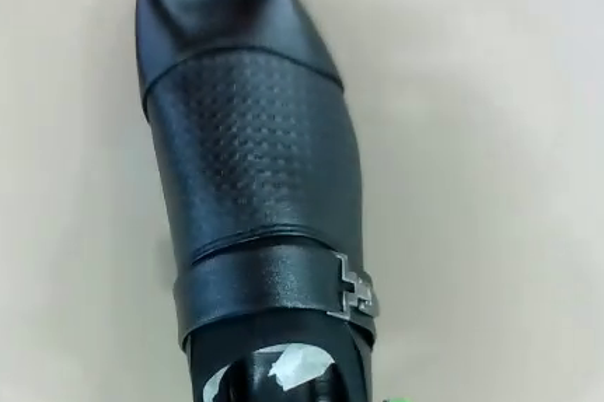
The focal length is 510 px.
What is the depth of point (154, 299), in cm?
26.5
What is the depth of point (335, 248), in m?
0.174
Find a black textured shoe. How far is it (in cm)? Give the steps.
Pixel: (254, 137)
Edges: (175, 254), (361, 224)
Size in pixels = sqrt((361 - 175)**2 + (254 - 224)**2) = 188 px
Real size ~ 7.0 cm
Depth = focal length * real size / size in pixels = 510 * 7.0 / 188 = 19.0 cm
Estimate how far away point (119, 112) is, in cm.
23.2
